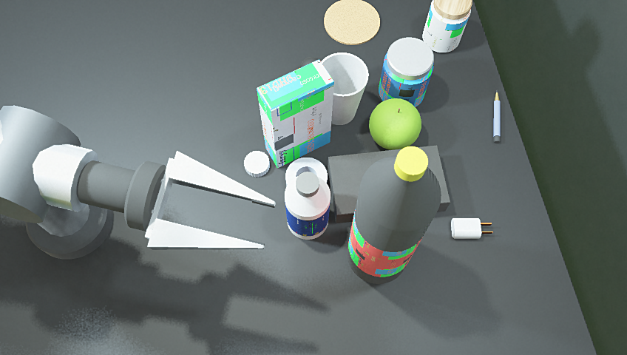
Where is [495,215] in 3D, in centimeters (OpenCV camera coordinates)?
(27.1, 5.7, 86.1)

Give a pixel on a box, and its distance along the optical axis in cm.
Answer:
[296,112], 77.2 cm

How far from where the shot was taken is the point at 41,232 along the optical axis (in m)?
0.809

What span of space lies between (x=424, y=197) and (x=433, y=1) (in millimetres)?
449

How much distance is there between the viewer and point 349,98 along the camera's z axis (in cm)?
83.3

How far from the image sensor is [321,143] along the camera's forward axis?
89.5cm

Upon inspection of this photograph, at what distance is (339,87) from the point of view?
0.918 m

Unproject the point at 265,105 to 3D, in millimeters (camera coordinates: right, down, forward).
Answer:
(-63, -94, 750)

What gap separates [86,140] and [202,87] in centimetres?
20.1

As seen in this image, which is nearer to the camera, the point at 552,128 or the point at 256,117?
the point at 256,117

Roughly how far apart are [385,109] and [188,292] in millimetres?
387

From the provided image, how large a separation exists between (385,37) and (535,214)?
384 millimetres

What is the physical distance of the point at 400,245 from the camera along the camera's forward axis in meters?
0.654

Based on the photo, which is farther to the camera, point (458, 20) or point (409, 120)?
point (458, 20)

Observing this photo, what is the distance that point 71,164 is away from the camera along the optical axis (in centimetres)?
58.6

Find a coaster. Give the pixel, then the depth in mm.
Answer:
[352, 21], 1001 mm

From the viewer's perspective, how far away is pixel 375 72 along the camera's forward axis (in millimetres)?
964

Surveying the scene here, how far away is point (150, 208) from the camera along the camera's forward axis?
589 millimetres

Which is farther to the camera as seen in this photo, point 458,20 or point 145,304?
point 458,20
